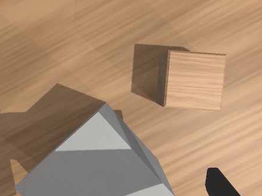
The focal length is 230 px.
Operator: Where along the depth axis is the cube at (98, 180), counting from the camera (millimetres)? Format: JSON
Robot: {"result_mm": 110}
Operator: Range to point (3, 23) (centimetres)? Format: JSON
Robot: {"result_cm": 15.7}
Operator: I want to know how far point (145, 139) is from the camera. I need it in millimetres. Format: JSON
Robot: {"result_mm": 166}
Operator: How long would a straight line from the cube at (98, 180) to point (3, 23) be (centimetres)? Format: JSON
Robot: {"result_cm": 12.9}
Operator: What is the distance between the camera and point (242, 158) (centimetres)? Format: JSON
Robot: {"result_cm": 17.0}
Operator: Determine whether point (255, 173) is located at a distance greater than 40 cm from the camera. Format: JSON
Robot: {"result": false}
